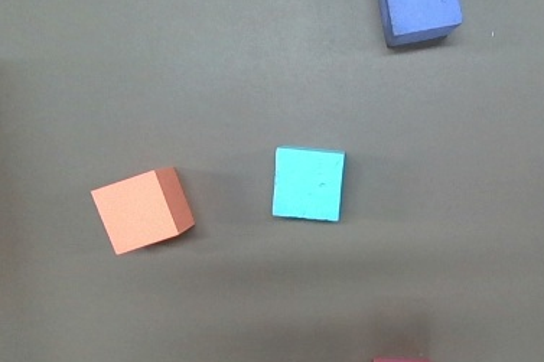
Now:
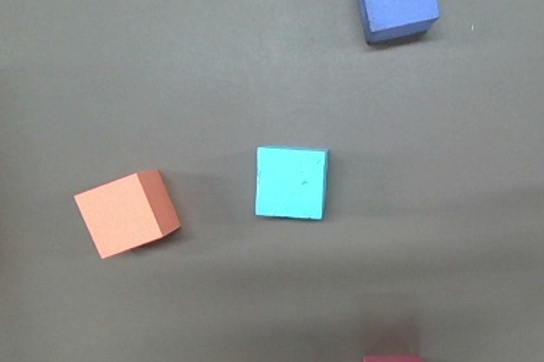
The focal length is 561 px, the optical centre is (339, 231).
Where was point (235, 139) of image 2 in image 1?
[253, 138]
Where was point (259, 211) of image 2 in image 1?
[275, 211]
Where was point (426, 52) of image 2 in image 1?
[446, 57]
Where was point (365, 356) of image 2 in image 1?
[376, 359]
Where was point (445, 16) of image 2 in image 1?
[466, 22]
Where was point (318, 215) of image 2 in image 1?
[334, 217]
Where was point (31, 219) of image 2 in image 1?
[44, 213]
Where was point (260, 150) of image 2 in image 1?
[278, 151]
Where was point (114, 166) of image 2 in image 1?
[131, 162]
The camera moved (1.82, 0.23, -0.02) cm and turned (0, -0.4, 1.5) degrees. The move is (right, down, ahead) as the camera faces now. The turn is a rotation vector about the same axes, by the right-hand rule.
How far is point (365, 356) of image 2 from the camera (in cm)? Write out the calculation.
Match in image 1: (376, 359)
Lens distortion: small
Corrected for the turn = (376, 359) rotated by (0, 0.4, -1.5) degrees = (383, 358)
Shift in x = 383 - 365 = 18 px
Pixels from centre = 383 - 339 = 44 px
Depth = (focal length * move right - pixels from centre * move ahead) / shift = (561 * 1.82 - 44 * (-0.02)) / 18 = (1021.02 - (-0.88)) / 18 = 1021.9 / 18 = 56.8 cm
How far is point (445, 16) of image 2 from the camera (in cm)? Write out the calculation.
Match in image 1: (466, 22)
Lens distortion: small
Corrected for the turn = (466, 22) rotated by (0, 0.4, -1.5) degrees = (465, 18)
Shift in x = 465 - 445 = 20 px
Pixels from centre = 465 - 339 = 126 px
Depth = (focal length * move right - pixels from centre * move ahead) / shift = (561 * 1.82 - 126 * (-0.02)) / 20 = (1021.02 - (-2.52)) / 20 = 1023.54 / 20 = 51.2 cm
